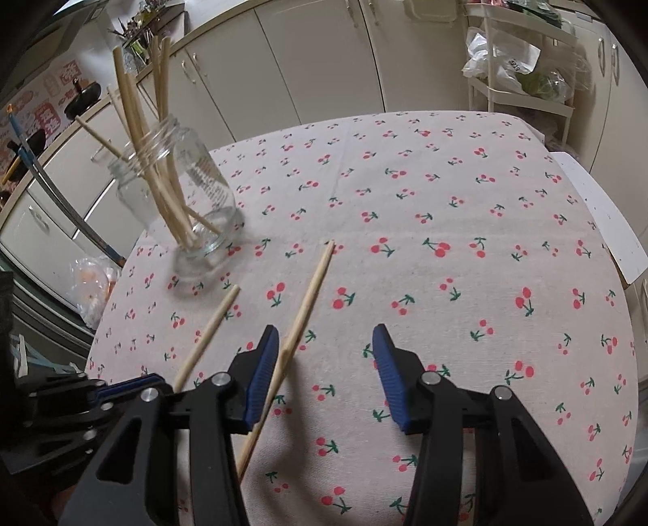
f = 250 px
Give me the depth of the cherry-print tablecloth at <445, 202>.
It's about 16.5 cm away.

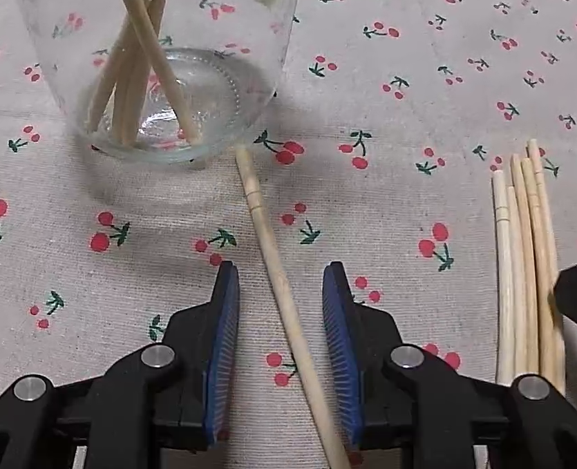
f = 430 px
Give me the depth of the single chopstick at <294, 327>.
It's about 12.9 cm away.

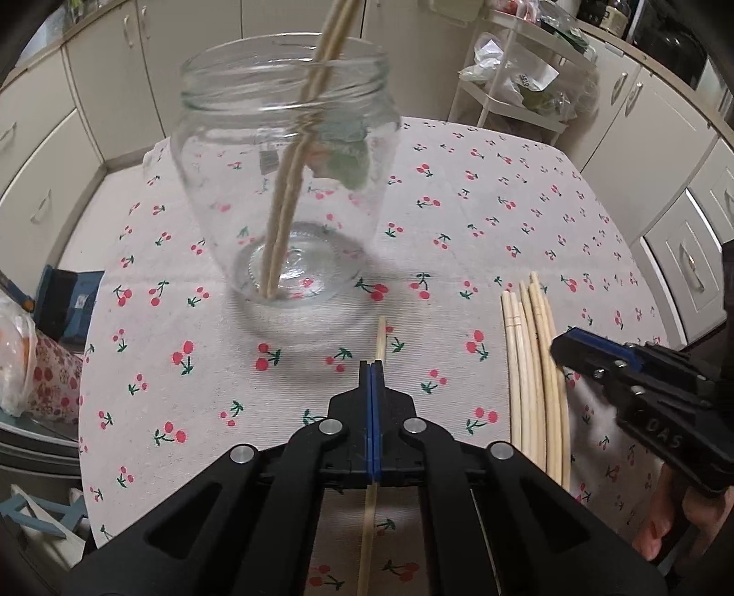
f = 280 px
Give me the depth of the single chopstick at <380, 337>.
It's about 14.5 cm away.

